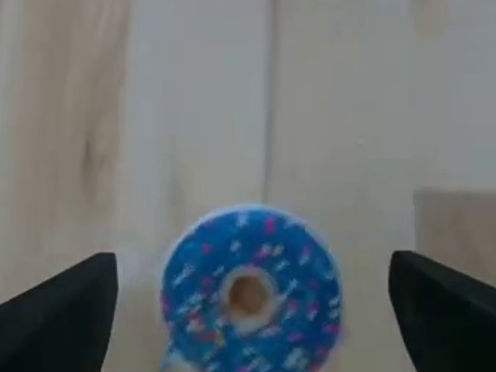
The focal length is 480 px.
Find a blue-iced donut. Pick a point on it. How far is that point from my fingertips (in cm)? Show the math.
Where the fingertips would meet: pixel (258, 278), depth ≈ 11.0 cm
Blue-iced donut: pixel (258, 351), depth ≈ 11.8 cm
Ahead = object depth - fingertip depth = 11.8 - 11.0 = 0.8 cm
Right of the fingertips ≈ 0.1 cm
Down from the fingertips ≈ 2.0 cm
Total distance = sqrt(ahead^2 + right^2 + down^2) = sqrt(0.8^2 + 0.1^2 + 2.0^2) = 2.2 cm
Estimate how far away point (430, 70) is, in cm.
14.2
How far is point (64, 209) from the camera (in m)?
0.144
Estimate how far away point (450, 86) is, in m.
0.141
